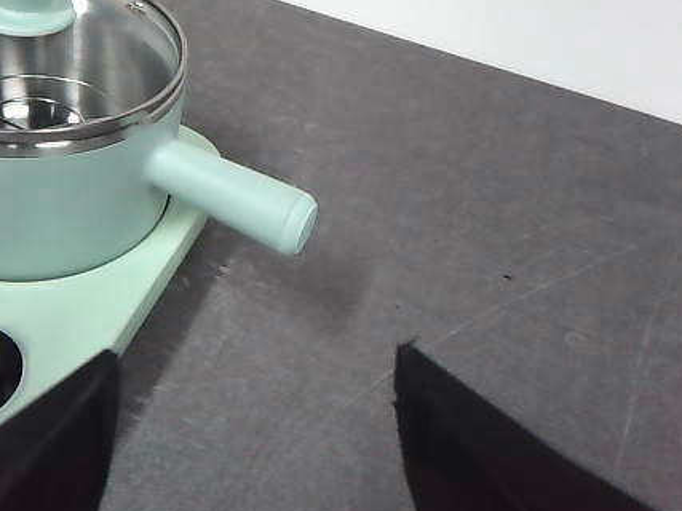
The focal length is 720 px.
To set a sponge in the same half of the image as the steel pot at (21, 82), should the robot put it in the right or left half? left
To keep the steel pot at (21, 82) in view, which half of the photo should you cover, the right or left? right
